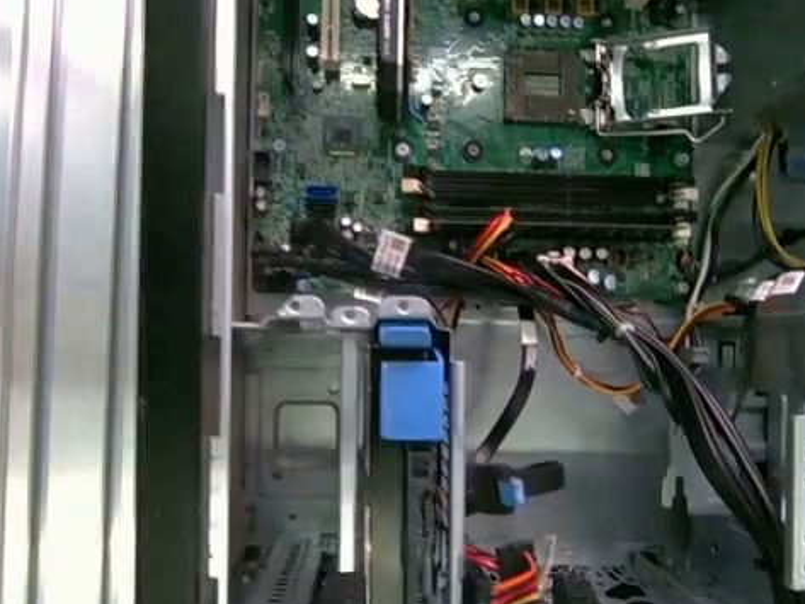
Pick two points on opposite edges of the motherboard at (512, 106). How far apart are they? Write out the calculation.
Real span: about 22.1 cm
Edges: (255, 103), (659, 109)
Span in the image = sqrt((659 - 255)^2 + (109 - 103)^2) = 404 px
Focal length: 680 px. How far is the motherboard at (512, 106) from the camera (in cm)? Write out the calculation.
Distance = focal length * real span / span in the image = 680 * 22.1 / 404 = 37.2 cm
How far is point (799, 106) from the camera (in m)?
0.331
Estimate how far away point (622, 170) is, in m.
0.375
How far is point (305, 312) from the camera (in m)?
0.223
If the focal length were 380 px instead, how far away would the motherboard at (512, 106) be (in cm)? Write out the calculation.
Distance = focal length * real span / span in the image = 380 * 22.1 / 404 = 20.8 cm
